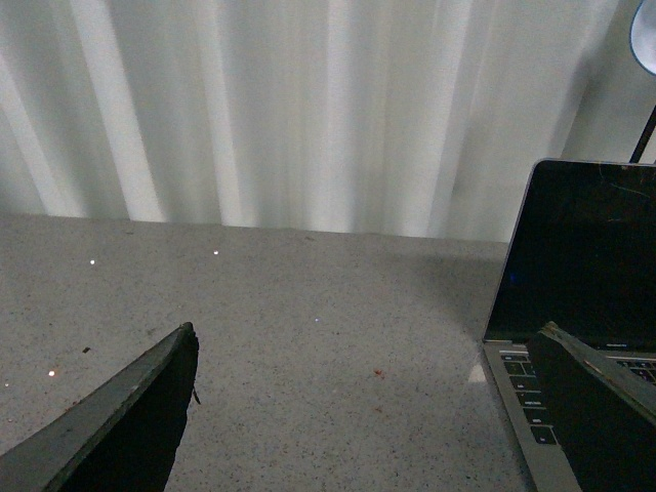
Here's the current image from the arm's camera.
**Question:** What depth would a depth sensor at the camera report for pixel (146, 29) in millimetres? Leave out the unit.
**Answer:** 522

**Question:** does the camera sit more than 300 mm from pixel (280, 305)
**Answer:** yes

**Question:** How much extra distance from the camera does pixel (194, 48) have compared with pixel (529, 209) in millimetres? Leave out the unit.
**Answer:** 168

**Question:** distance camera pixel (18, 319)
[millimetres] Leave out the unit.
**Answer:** 461

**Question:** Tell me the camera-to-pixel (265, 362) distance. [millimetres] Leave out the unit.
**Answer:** 417

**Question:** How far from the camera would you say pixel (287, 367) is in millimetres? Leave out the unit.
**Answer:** 413

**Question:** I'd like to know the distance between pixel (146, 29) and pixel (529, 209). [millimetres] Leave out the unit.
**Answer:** 508

